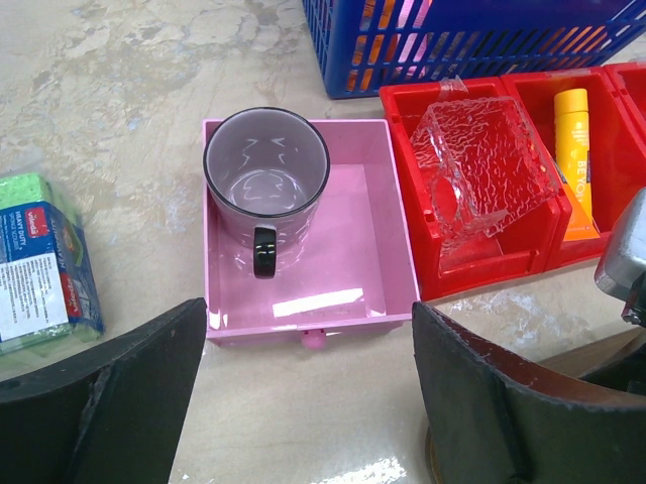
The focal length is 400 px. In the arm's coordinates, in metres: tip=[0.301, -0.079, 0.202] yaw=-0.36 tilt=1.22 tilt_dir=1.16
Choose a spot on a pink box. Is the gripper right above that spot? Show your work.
Pink box: pixel (303, 252)
Spot straight below the gripper: (287, 358)
Error right in the picture ≈ 0.011 m
Error up in the picture ≈ 0.091 m
Picture right, in the arm's axes = (cos(yaw), sin(yaw)) = (cos(-0.36), sin(-0.36)) = (0.936, -0.352)
Picture up, in the arm's axes = (-sin(yaw), cos(yaw)) = (0.352, 0.936)
Move = error right × picture right + error up × picture up = 0.011 × (0.936, -0.352) + 0.091 × (0.352, 0.936) = (0.042, 0.081) m
Target = tip + move = (0.301, -0.079) + (0.042, 0.081) = (0.343, 0.002) m
Length of the move = √(0.042² + 0.081²) = 0.091 m
Lined up (within 0.02 m)? 0.091 ≥ 0.02, so no
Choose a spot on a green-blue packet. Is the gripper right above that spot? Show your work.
Green-blue packet: pixel (45, 263)
Spot straight below the gripper: (287, 358)
Error right in the picture ≈ -0.163 m
Error up in the picture ≈ 0.052 m
Picture right, in the arm's axes = (cos(yaw), sin(yaw)) = (cos(-0.36), sin(-0.36)) = (0.936, -0.352)
Picture up, in the arm's axes = (-sin(yaw), cos(yaw)) = (0.352, 0.936)
Move = error right × picture right + error up × picture up = -0.163 × (0.936, -0.352) + 0.052 × (0.352, 0.936) = (-0.134, 0.106) m
Target = tip + move = (0.301, -0.079) + (-0.134, 0.106) = (0.167, 0.027) m
Length of the move = √((-0.134)² + 0.106²) = 0.171 m
Lined up (within 0.02 m)? 0.171 ≥ 0.02, so no
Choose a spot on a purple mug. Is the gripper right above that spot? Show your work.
Purple mug: pixel (264, 176)
Spot straight below the gripper: (287, 358)
Error right in the picture ≈ -0.026 m
Error up in the picture ≈ 0.154 m
Picture right, in the arm's axes = (cos(yaw), sin(yaw)) = (cos(-0.36), sin(-0.36)) = (0.936, -0.352)
Picture up, in the arm's axes = (-sin(yaw), cos(yaw)) = (0.352, 0.936)
Move = error right × picture right + error up × picture up = -0.026 × (0.936, -0.352) + 0.154 × (0.352, 0.936) = (0.030, 0.153) m
Target = tip + move = (0.301, -0.079) + (0.030, 0.153) = (0.331, 0.074) m
Length of the move = √(0.030² + 0.153²) = 0.156 m
Lined up (within 0.02 m)? 0.156 ≥ 0.02, so no
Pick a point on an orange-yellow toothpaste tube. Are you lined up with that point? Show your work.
Orange-yellow toothpaste tube: pixel (571, 152)
Spot straight below the gripper: (287, 358)
Error right in the picture ≈ 0.270 m
Error up in the picture ≈ 0.191 m
Picture right, in the arm's axes = (cos(yaw), sin(yaw)) = (cos(-0.36), sin(-0.36)) = (0.936, -0.352)
Picture up, in the arm's axes = (-sin(yaw), cos(yaw)) = (0.352, 0.936)
Move = error right × picture right + error up × picture up = 0.270 × (0.936, -0.352) + 0.191 × (0.352, 0.936) = (0.320, 0.084) m
Target = tip + move = (0.301, -0.079) + (0.320, 0.084) = (0.621, 0.005) m
Length of the move = √(0.320² + 0.084²) = 0.331 m
Lined up (within 0.02 m)? 0.331 ≥ 0.02, so no
